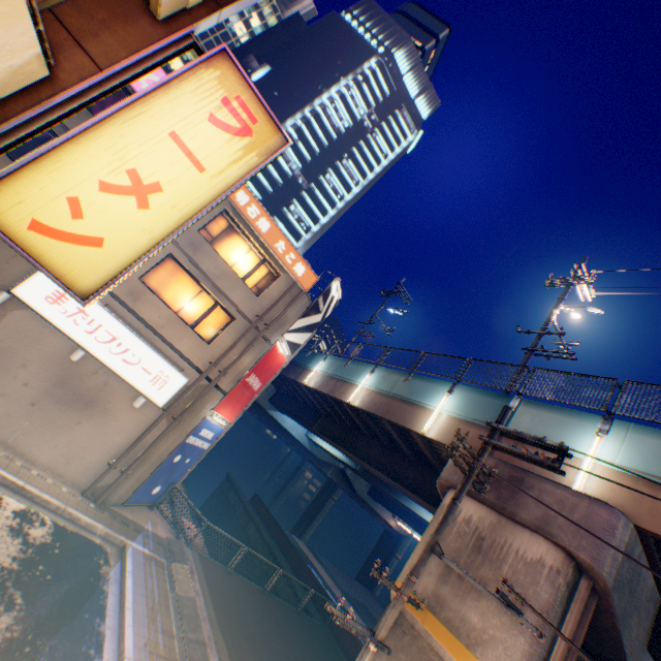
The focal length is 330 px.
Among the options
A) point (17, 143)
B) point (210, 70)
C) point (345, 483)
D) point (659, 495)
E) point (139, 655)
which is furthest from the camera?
point (345, 483)

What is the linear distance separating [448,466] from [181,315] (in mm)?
11688

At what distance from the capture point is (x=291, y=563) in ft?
73.2

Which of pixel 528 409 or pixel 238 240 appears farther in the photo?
pixel 238 240

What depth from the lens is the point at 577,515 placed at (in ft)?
24.1

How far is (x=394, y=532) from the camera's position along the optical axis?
137 feet

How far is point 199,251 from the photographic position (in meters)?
13.7

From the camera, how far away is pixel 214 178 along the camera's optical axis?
4.18m

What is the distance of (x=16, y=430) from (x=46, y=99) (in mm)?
12196

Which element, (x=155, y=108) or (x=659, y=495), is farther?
(x=659, y=495)

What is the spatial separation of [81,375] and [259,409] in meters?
20.7

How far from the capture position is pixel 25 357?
11.0 meters

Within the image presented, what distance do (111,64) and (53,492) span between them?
41.4 feet

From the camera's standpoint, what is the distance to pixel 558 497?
7.81m

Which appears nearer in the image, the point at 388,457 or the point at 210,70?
the point at 210,70

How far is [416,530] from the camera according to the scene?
1211 inches

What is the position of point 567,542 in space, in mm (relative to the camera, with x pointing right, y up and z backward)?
(5104, -4571, -7117)

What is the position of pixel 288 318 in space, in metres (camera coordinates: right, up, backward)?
(-2.01, 0.57, -15.91)

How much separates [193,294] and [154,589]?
10.4 metres

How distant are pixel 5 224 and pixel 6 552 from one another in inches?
358

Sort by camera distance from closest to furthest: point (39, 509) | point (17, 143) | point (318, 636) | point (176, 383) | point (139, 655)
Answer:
point (17, 143) < point (139, 655) < point (39, 509) < point (176, 383) < point (318, 636)

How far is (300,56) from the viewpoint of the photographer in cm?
4506

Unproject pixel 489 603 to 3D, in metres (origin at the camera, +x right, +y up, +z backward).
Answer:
(3.47, -5.98, -7.23)
